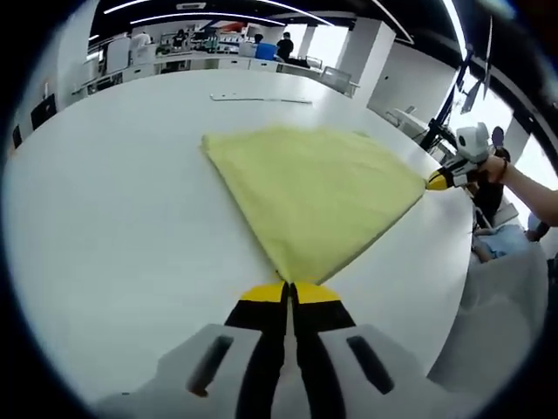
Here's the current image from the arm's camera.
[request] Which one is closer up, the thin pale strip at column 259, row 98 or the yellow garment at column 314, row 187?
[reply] The yellow garment.
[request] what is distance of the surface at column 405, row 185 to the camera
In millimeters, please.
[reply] 275 millimeters.
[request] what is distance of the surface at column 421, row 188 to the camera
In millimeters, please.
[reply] 292 millimeters.
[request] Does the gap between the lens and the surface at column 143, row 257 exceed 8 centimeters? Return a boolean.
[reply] True
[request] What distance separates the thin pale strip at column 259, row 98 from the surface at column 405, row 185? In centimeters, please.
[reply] 38.1 centimeters.
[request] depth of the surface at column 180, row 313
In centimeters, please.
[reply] 8.8 centimeters.
